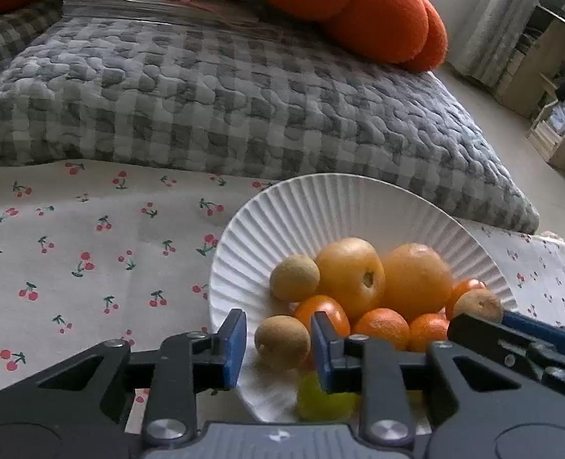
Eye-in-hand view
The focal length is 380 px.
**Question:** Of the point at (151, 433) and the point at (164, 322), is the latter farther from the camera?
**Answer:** Yes

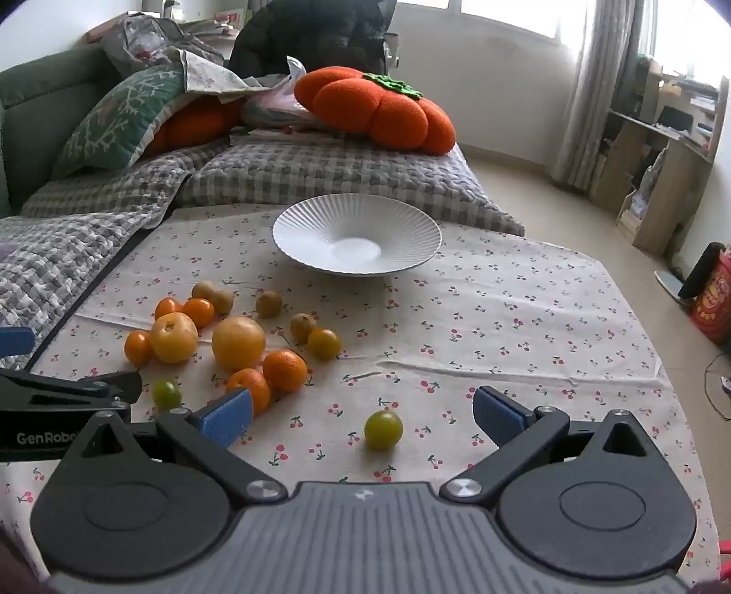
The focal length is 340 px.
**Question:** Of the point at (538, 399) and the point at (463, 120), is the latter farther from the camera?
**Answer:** Yes

